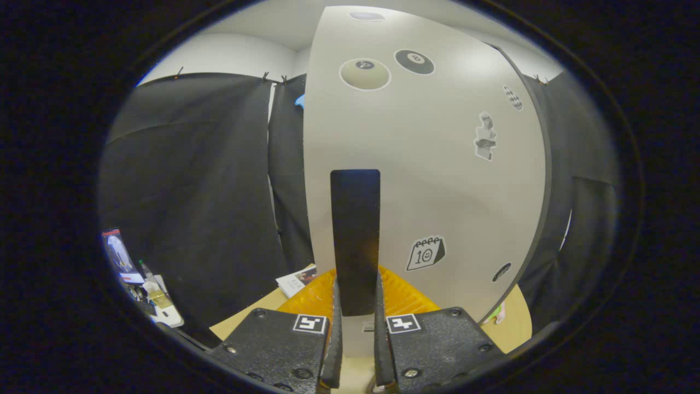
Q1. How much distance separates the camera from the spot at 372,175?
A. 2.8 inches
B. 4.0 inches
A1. B. 4.0 inches

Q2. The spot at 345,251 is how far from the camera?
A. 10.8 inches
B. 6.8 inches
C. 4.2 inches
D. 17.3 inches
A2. C. 4.2 inches

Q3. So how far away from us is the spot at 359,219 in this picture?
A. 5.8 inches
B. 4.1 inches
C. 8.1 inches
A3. B. 4.1 inches

